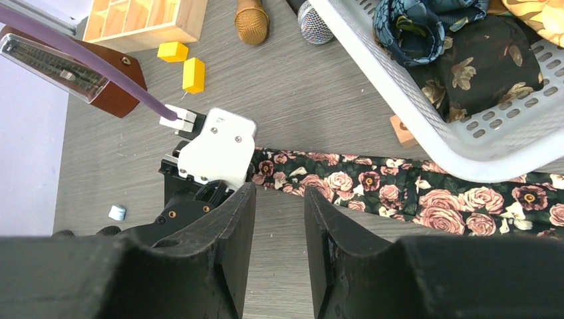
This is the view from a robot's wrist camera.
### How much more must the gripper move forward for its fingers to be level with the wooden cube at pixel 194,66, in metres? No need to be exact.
0.33 metres

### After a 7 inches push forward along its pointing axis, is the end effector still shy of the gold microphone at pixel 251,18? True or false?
True

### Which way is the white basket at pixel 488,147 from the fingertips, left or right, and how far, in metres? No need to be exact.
0.19 metres right

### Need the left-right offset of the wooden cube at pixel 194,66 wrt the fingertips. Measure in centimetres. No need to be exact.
14 centimetres left

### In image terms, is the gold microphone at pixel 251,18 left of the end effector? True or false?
True

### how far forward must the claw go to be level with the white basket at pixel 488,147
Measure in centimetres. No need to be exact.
9 centimetres

